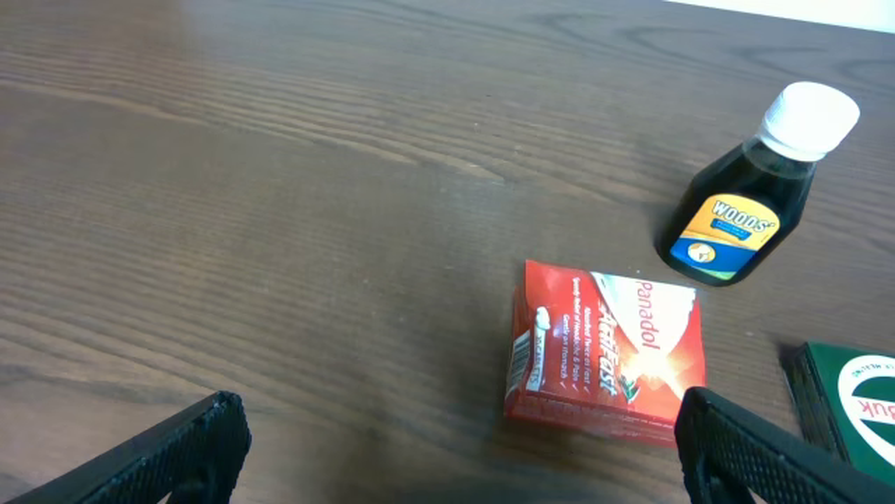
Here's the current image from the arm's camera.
Prompt: The dark green box near 841,377 closer than 90 millimeters to the fingertips? Yes or no?
Response: no

Prompt: If you want to line up with the bottle near 737,214, is it a left or a right move?
Response: right

Prompt: The bottle near 737,214: how far in front of the fingers, along the direction the hand points? Roughly is fine.
Response: 136 millimeters

Prompt: What advance is still needed to bring the fingertips level with the red box near 607,359? Roughly is fine.
Response: 84 millimeters

Prompt: With respect to the gripper, is the red box near 607,359 located on the left or on the right?
Response: right

